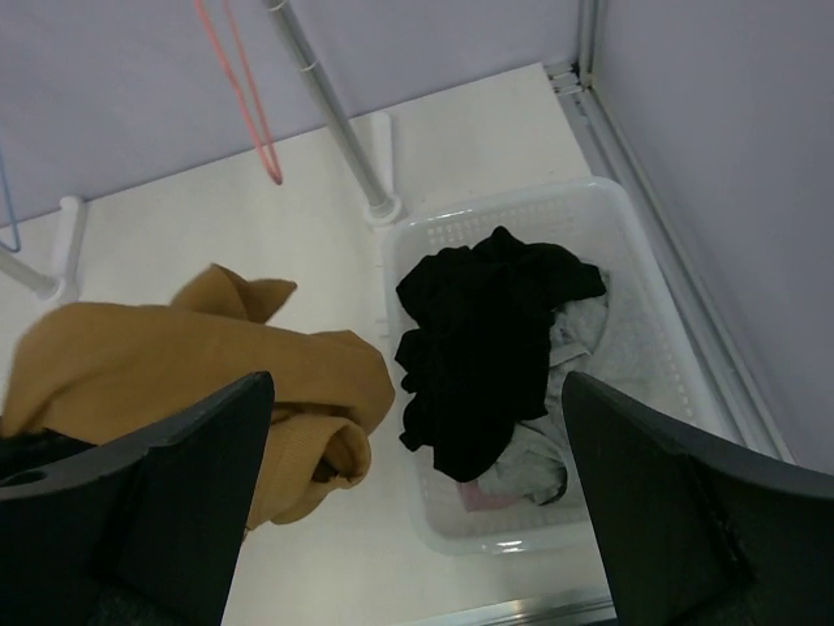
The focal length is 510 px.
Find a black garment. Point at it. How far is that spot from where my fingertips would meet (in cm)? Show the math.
Where the fingertips would meet: pixel (416, 385), depth ~ 14.9 cm
Black garment: pixel (482, 303), depth ~ 43.5 cm
Ahead = object depth - fingertip depth = 43.5 - 14.9 = 28.6 cm
Right of the fingertips ~ 5.3 cm
Down from the fingertips ~ -3.3 cm
Straight-line distance = sqrt(ahead**2 + right**2 + down**2) = sqrt(28.6**2 + 5.3**2 + (-3.3)**2) = 29.3 cm
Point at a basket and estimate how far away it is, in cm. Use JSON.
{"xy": [587, 215], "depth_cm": 56.6}
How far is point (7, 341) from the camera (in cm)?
76.1
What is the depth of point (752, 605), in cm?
6.9
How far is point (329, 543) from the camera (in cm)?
53.9
